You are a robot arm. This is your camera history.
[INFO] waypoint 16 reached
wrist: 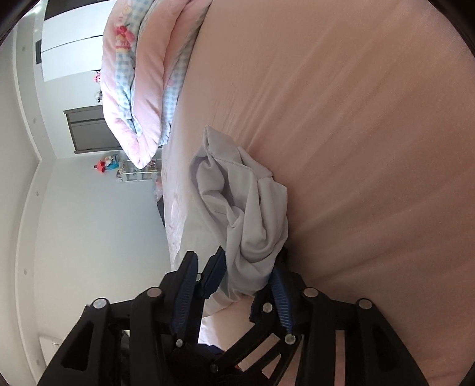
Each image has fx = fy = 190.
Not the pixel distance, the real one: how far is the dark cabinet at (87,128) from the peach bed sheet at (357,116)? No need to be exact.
3657 millimetres
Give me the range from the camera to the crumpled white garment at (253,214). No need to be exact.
104 millimetres
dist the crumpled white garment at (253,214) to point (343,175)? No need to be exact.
54 millimetres
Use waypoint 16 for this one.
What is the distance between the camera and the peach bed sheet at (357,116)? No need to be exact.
73 millimetres
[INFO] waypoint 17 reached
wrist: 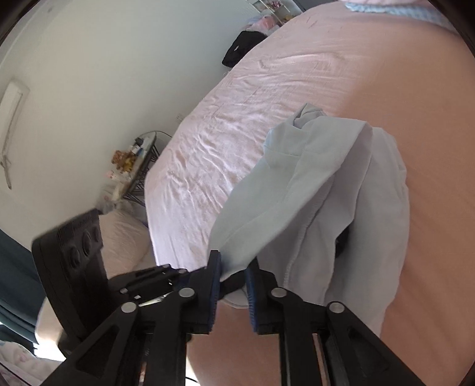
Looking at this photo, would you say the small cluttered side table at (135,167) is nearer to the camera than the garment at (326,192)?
no
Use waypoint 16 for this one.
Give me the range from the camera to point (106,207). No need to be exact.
2199 millimetres
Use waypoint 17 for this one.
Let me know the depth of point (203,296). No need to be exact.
74 millimetres
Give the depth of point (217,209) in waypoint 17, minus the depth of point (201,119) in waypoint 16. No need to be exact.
-49 millimetres
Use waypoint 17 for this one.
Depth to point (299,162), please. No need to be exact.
123 millimetres
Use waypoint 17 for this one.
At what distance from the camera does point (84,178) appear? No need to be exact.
1462 millimetres
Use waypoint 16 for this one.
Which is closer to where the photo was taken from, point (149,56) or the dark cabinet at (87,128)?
point (149,56)
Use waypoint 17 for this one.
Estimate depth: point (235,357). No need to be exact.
151 millimetres
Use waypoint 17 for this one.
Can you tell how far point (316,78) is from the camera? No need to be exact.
306 millimetres
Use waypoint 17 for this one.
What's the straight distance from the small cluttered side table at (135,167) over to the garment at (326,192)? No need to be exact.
1479 millimetres
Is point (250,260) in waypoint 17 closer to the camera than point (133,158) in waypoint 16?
yes
